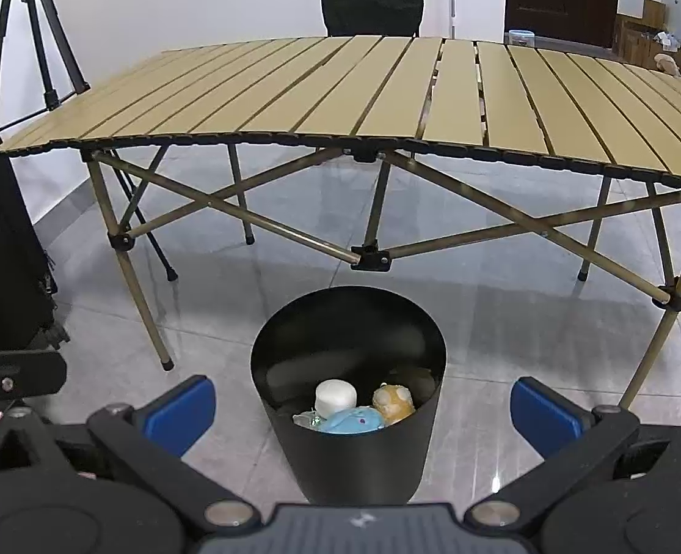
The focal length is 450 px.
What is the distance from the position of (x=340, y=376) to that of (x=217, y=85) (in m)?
0.46

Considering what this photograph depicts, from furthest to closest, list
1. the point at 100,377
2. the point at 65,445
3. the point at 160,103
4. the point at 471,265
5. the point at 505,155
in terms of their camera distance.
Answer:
the point at 471,265 → the point at 100,377 → the point at 160,103 → the point at 505,155 → the point at 65,445

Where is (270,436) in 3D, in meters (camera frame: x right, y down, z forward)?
(-0.116, 0.262, 0.711)

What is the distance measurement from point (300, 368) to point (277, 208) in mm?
734

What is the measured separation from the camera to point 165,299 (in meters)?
1.00

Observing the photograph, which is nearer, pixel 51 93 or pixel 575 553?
pixel 575 553

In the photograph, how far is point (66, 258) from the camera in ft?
3.84

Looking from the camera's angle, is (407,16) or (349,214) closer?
(349,214)

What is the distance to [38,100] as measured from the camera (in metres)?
1.05

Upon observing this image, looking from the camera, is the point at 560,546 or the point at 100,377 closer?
the point at 560,546

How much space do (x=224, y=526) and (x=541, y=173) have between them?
1500 mm

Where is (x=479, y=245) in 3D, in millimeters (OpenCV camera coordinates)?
(338, -77, 1074)

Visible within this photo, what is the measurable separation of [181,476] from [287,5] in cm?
221.8

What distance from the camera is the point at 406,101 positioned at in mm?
465

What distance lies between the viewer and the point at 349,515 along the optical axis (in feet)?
0.18

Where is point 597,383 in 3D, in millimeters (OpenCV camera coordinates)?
(470, 197, 726)

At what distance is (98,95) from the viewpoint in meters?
0.67

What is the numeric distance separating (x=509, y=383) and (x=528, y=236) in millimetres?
479

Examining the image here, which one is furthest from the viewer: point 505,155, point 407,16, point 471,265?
point 407,16

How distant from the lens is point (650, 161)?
1.112 feet

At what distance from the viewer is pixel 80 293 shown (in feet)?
3.41

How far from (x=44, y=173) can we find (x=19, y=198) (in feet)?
1.81

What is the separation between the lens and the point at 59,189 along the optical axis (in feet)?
4.15
